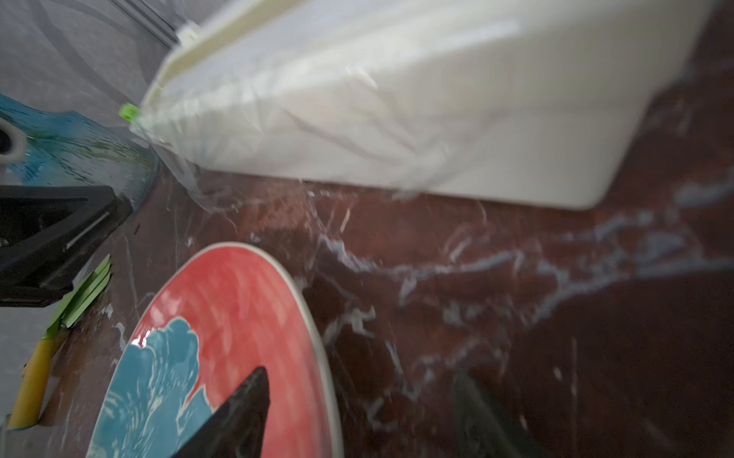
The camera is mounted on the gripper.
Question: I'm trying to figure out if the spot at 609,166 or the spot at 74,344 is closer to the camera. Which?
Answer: spot at 609,166

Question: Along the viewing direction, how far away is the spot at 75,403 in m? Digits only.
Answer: 0.300

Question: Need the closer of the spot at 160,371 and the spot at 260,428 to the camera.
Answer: spot at 260,428

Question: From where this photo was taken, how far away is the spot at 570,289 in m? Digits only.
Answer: 0.089

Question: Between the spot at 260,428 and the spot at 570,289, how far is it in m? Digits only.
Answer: 0.113

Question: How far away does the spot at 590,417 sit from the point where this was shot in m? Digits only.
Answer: 0.077

